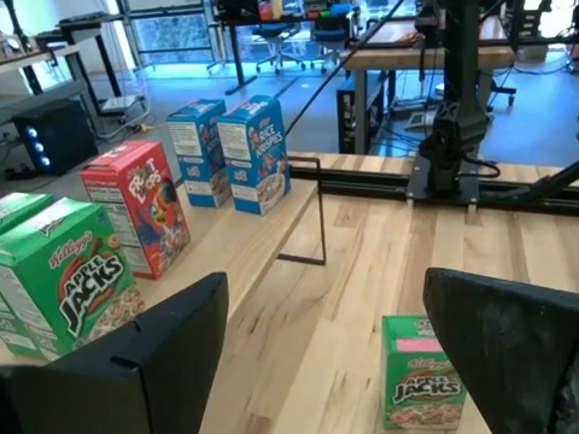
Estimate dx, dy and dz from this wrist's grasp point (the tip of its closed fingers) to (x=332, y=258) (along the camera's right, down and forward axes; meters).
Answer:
(0.060, 0.047, 0.524)

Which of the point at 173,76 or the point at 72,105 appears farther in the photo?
the point at 173,76

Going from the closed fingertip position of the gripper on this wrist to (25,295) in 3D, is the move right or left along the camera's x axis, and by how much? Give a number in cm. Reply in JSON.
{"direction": "left", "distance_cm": 18.0}

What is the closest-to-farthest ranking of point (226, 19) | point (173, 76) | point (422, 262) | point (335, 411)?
point (335, 411)
point (422, 262)
point (226, 19)
point (173, 76)

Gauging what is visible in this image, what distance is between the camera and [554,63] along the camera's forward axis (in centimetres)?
441.6

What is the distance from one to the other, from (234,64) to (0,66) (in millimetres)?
2794

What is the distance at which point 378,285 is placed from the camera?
1.870 ft

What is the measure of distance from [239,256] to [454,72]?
461mm

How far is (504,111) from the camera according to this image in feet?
10.875

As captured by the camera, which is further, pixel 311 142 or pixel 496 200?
pixel 311 142

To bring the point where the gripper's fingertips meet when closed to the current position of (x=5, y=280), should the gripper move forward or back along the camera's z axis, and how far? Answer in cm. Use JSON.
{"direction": "forward", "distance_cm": 14.2}

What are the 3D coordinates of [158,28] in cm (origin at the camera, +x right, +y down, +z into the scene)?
(-161.9, -233.5, 481.6)

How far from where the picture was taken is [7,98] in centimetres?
304.3

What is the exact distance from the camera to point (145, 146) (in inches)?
14.78

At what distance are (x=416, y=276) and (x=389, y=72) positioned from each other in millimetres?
2935

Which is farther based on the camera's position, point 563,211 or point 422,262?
point 563,211

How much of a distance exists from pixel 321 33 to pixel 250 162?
4893 millimetres

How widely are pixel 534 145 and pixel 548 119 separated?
54.6cm

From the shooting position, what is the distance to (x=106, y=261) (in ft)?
0.962

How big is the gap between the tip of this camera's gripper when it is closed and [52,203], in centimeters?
27.0

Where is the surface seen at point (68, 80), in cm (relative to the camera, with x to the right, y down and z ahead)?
(-196.3, -121.4, 344.0)

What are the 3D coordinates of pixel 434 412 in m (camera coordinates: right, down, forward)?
(0.139, 0.188, 0.369)

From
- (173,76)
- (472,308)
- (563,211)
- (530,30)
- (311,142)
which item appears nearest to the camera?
(472,308)

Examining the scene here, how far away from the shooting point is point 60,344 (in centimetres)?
26.9

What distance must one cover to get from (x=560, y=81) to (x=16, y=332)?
4.805 m

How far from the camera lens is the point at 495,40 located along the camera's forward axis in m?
1.792

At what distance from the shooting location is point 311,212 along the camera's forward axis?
0.751m
